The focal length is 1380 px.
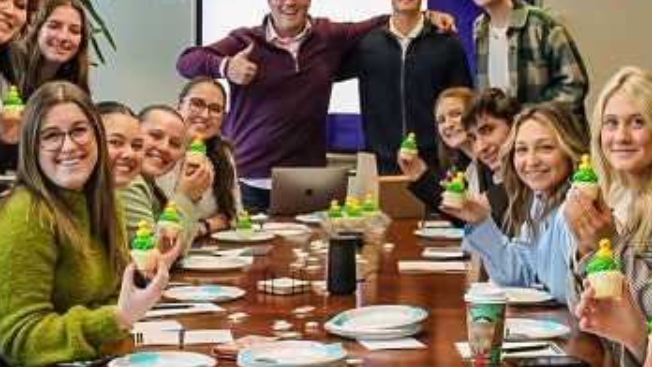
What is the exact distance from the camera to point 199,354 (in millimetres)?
2892

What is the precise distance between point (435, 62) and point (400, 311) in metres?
3.31

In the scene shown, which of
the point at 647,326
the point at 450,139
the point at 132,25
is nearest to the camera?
the point at 647,326

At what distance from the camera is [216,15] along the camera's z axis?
859 centimetres

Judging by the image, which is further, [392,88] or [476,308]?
[392,88]

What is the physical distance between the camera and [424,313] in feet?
10.7

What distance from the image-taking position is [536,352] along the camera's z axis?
294 centimetres

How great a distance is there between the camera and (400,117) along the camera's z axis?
261 inches

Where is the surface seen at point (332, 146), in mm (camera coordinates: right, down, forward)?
(40, -225, 8530)

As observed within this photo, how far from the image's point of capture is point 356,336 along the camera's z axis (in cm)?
310

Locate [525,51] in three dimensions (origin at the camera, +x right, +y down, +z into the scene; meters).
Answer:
(0.90, -0.59, 6.22)

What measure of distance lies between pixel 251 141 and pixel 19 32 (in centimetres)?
174

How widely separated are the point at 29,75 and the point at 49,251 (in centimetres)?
214

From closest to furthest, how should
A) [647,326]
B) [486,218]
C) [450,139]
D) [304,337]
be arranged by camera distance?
[647,326], [304,337], [486,218], [450,139]

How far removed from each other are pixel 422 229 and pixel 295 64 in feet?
4.70

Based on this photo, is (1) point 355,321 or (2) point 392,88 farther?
(2) point 392,88

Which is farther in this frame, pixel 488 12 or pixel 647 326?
pixel 488 12

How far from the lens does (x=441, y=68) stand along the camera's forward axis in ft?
21.4

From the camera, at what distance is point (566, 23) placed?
8.77 meters

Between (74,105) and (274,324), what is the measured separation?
70 cm

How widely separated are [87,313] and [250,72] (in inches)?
140

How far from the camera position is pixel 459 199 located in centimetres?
409

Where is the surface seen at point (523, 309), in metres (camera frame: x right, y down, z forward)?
(0.51, 0.33, 3.58)
